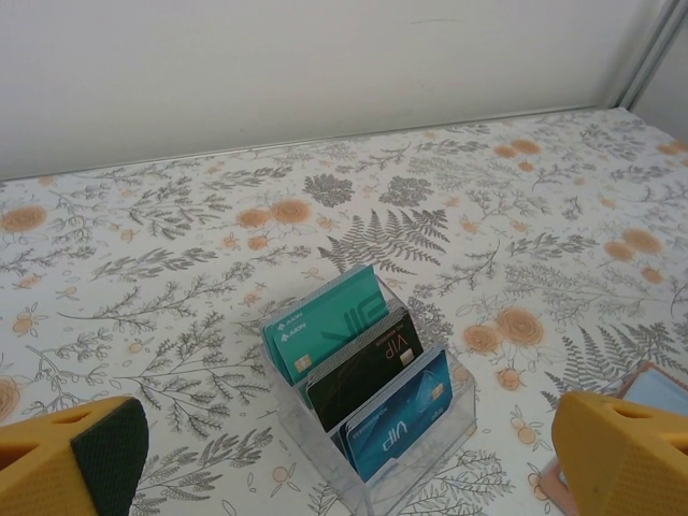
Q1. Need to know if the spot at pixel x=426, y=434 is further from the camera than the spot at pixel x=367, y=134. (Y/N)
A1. N

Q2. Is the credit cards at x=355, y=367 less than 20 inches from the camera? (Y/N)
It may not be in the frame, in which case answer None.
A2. Y

